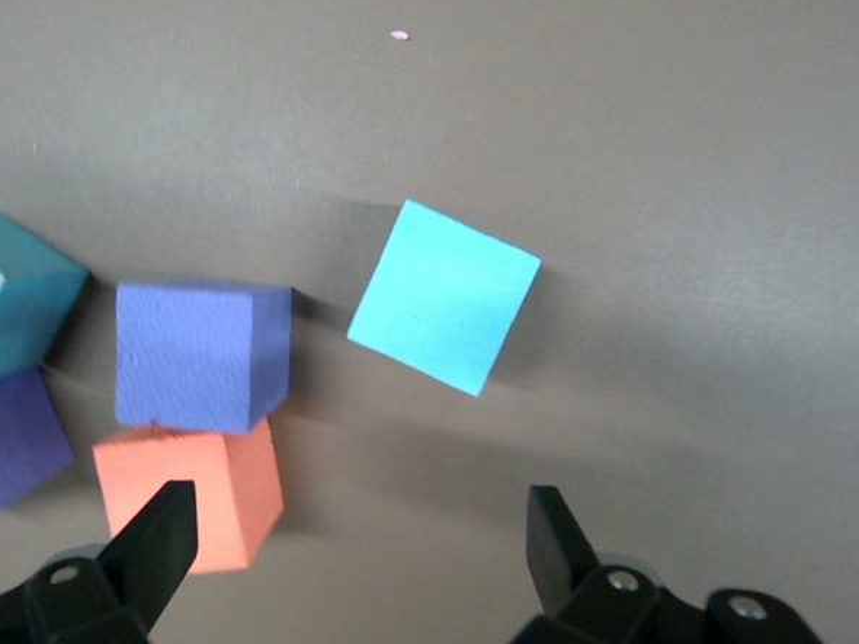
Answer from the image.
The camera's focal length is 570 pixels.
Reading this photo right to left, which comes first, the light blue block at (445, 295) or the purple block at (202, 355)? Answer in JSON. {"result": "the light blue block"}
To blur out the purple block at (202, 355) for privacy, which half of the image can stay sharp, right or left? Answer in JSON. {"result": "right"}
